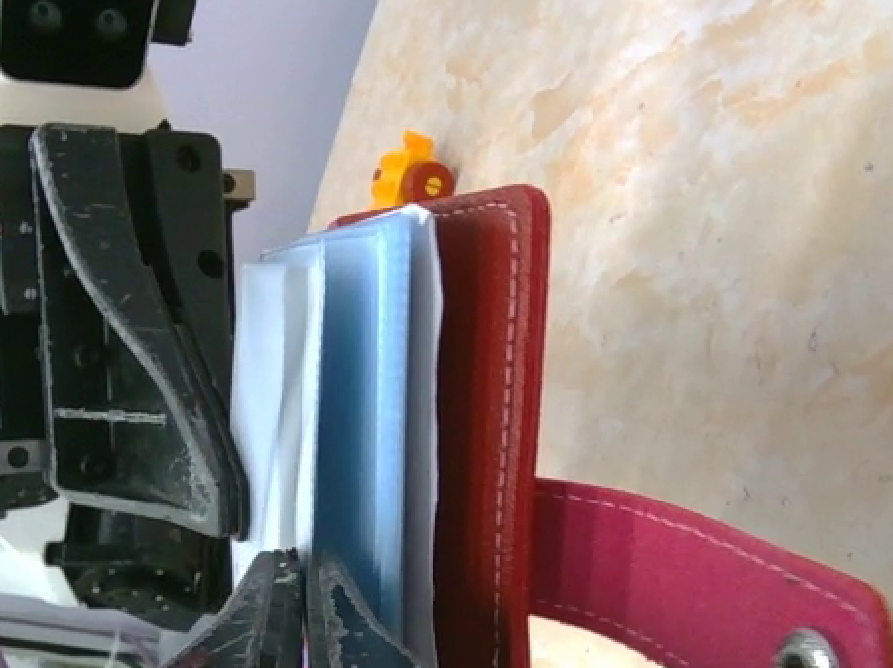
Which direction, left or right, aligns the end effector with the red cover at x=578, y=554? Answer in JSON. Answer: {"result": "right"}
